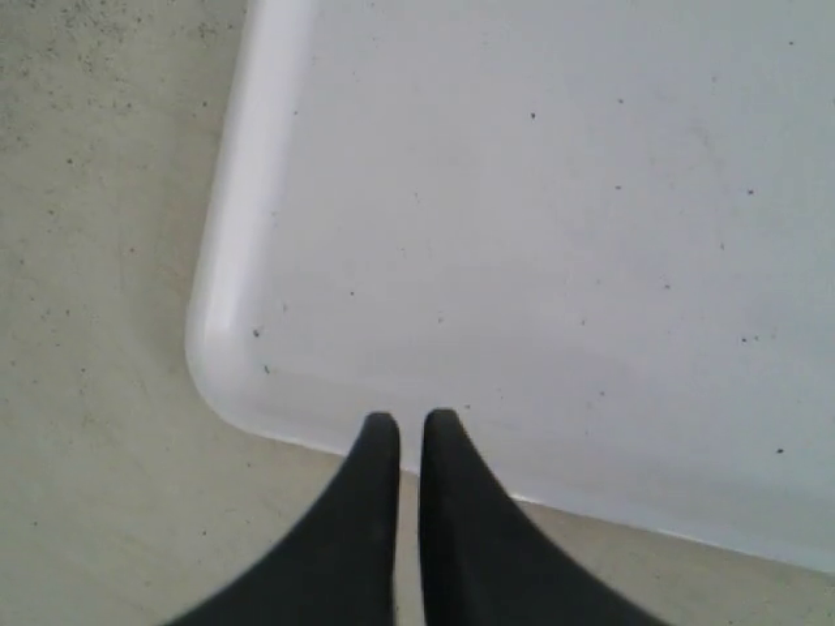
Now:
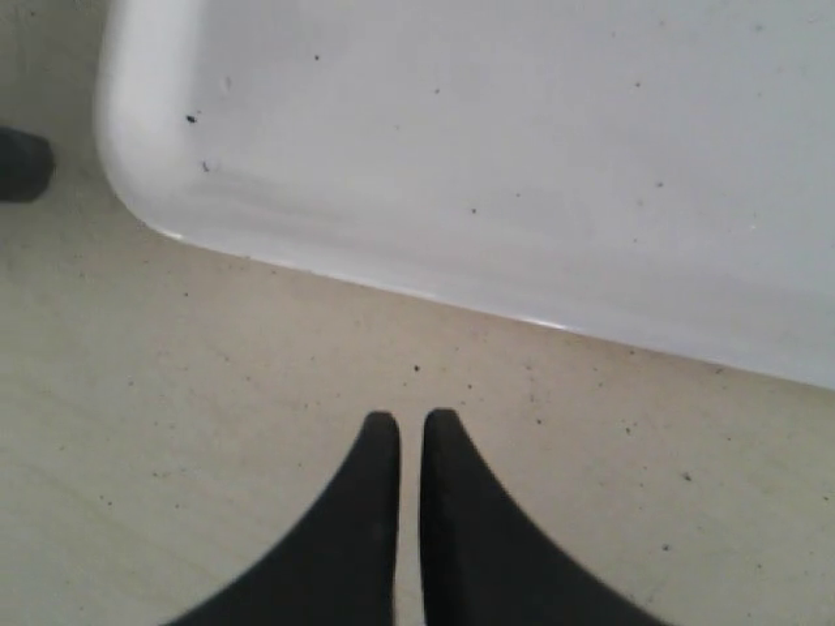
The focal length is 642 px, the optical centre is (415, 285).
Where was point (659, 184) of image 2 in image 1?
[602, 397]
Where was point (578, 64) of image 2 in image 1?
[543, 308]
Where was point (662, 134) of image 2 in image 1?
[603, 362]
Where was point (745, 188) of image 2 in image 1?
[662, 403]
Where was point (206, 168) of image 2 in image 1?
[267, 371]
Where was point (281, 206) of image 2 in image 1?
[324, 402]
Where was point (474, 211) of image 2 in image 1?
[468, 407]
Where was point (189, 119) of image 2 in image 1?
[255, 334]
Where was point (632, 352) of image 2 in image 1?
[585, 520]
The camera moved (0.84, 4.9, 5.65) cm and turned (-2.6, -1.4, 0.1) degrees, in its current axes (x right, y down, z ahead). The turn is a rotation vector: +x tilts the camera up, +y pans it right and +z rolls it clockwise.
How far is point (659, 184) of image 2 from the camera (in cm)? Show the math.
In image 1: (602, 397)
Lens distortion: small
With the camera's turn undone = (602, 397) rotated by (2.6, 1.4, -0.1) degrees = (618, 368)
Disparity in y = 368 - 184 = 184 px
Pixels from centre = 368 - 285 = 83 px
Depth = (focal length * move down - pixels from centre * move ahead) / disparity = (642 * 4.9 - 83 * 5.65) / 184 = (3145.8 - 468.95) / 184 = 2676.85 / 184 = 14.5 cm
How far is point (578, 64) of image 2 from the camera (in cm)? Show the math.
In image 1: (543, 308)
Lens distortion: small
With the camera's turn undone = (543, 308) rotated by (2.6, 1.4, -0.1) degrees = (559, 279)
Disparity in y = 279 - 64 = 215 px
Pixels from centre = 279 - 285 = -6 px
Depth = (focal length * move down - pixels from centre * move ahead) / disparity = (642 * 4.9 - (-6) * 5.65) / 215 = (3145.8 - (-33.9)) / 215 = 3179.7 / 215 = 14.8 cm
